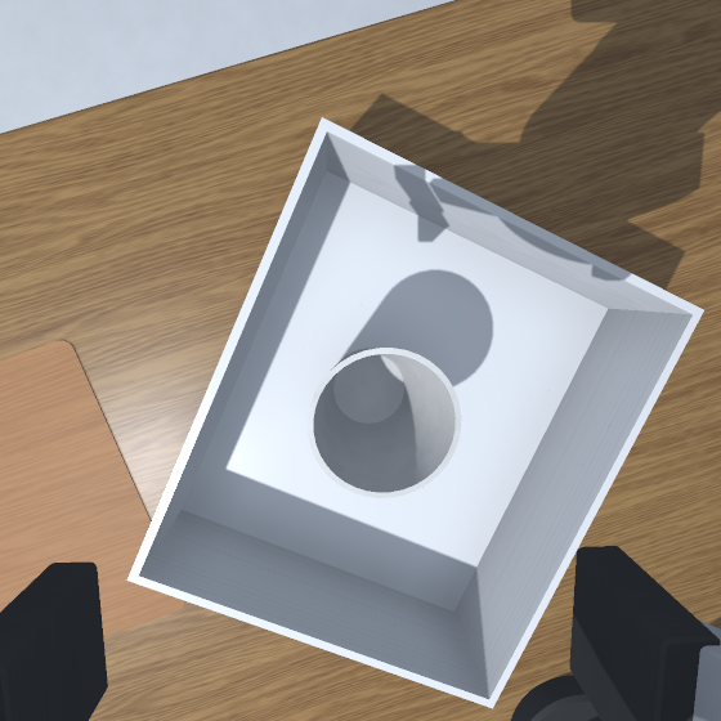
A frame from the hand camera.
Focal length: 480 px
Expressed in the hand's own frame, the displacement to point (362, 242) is 1.5 cm right, 9.3 cm up and 23.3 cm forward.
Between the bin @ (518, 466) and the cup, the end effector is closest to the cup.
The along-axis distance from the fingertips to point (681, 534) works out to 24.4 cm.
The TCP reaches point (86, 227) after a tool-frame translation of 15.7 cm left, 10.2 cm up and 23.1 cm forward.
